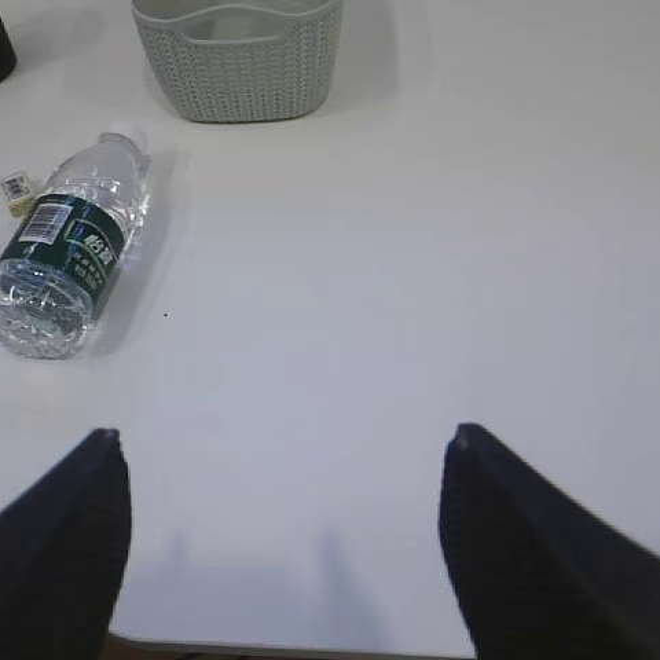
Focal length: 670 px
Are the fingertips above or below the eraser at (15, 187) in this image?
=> In the image, the fingertips are below the eraser at (15, 187).
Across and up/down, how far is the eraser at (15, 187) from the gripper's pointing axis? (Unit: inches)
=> It's 7.2 in left and 2.0 in down.
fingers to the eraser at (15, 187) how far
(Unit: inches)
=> About 16.7 in from the eraser at (15, 187).
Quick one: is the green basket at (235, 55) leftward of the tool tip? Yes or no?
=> Yes
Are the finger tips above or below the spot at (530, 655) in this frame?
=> In the frame, the finger tips are above the spot at (530, 655).
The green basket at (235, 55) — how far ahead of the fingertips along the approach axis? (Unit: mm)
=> 403 mm in the pointing direction.
